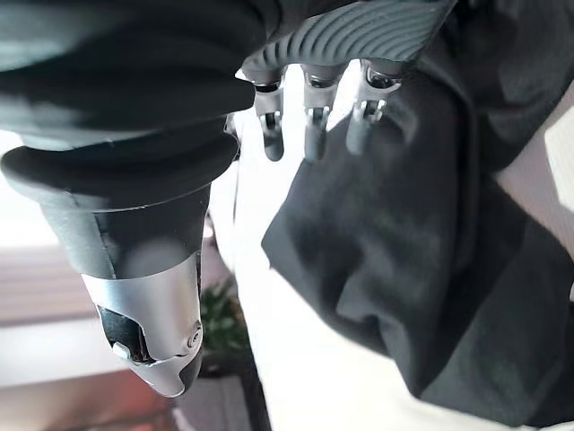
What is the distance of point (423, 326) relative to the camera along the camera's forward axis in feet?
0.635

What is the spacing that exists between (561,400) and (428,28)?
0.215 metres

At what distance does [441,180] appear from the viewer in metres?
0.183

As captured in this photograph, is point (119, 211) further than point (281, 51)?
No

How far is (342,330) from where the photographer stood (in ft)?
0.758

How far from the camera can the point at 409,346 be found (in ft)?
0.649

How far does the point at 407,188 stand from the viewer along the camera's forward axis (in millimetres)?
189

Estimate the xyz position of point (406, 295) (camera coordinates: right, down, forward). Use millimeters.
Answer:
(92, 46, 196)

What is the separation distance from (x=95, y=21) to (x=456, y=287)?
22.4 cm

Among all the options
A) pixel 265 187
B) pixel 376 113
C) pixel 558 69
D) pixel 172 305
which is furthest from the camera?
pixel 265 187

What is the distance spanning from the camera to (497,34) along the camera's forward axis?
187 millimetres

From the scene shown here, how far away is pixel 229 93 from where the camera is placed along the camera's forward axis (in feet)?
0.198

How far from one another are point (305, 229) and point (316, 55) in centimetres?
14.6

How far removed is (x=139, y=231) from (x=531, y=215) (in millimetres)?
235

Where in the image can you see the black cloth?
[421,252]

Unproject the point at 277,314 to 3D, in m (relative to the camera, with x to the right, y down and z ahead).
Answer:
(0.009, 0.184, 0.609)

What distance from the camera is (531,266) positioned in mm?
180
